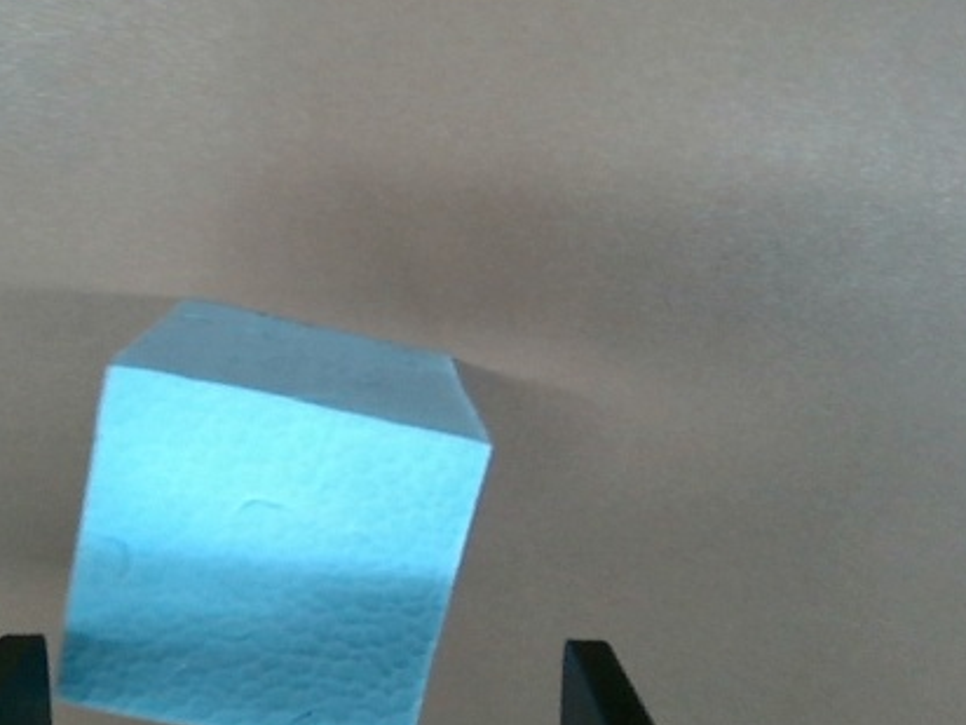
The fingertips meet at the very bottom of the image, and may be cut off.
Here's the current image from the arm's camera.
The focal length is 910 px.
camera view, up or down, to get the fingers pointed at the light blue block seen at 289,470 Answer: up
